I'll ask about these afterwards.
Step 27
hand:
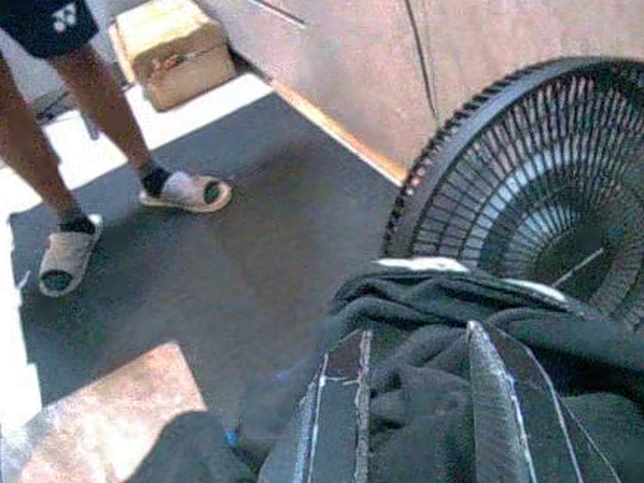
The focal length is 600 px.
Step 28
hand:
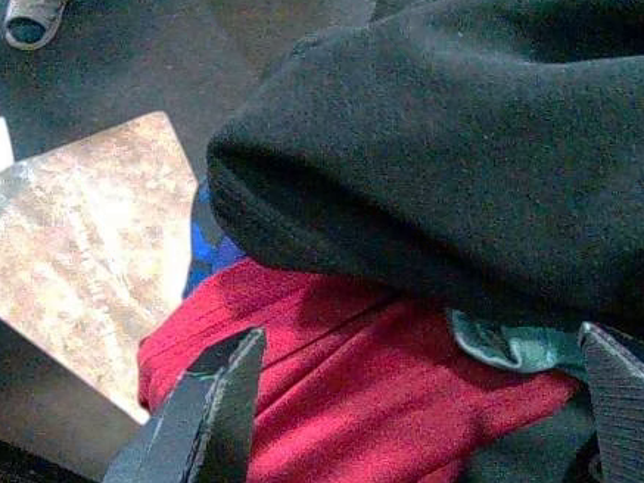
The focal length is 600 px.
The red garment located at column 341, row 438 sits 15 centimeters from the camera.
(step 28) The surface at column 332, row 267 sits 14 centimeters from the camera.
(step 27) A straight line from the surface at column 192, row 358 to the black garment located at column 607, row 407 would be 91 centimeters long.
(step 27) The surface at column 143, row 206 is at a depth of 138 centimeters.
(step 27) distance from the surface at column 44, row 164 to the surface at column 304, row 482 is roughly 127 centimeters
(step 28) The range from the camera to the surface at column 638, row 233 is 10 centimeters.
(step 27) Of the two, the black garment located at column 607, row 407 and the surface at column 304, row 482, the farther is the black garment located at column 607, row 407.
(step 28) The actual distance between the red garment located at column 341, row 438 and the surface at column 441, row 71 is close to 9 centimeters.
